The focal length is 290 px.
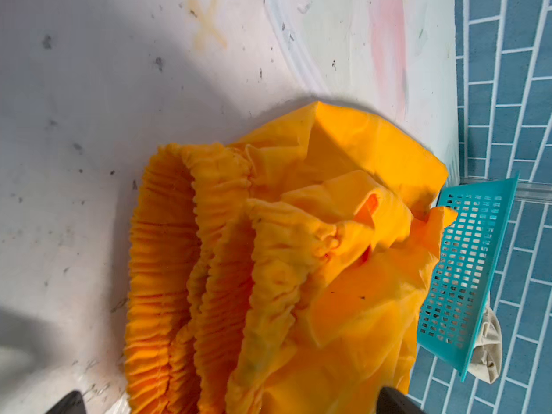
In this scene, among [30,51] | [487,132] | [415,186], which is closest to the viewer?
[30,51]

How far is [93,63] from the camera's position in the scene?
0.294 feet

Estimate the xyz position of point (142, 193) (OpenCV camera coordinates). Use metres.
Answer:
(-0.047, -0.004, 0.099)

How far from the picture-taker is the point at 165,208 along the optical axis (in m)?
0.103

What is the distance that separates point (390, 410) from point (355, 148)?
0.183 metres

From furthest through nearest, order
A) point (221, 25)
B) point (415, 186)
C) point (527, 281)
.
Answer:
1. point (527, 281)
2. point (415, 186)
3. point (221, 25)

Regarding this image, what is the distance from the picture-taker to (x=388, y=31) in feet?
0.954

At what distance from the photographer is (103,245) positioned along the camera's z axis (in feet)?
0.324

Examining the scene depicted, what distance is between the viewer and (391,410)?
3.34 inches

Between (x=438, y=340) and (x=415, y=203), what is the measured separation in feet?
1.035

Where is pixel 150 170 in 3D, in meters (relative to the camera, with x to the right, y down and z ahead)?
(-0.044, -0.012, 0.099)

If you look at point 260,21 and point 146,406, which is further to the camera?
point 260,21

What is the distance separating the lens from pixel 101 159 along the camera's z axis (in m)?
0.095

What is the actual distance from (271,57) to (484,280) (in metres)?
0.561

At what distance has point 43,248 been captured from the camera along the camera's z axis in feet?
0.272

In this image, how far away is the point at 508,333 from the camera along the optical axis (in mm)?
767

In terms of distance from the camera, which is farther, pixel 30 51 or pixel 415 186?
pixel 415 186

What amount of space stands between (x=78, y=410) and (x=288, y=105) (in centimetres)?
16.7

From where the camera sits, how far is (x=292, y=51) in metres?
0.177

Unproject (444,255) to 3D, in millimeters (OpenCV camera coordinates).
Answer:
(314, 91, 617)

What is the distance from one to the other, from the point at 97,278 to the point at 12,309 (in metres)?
0.026

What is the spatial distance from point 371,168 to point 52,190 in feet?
0.787

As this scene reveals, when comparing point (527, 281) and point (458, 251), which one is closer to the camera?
point (458, 251)
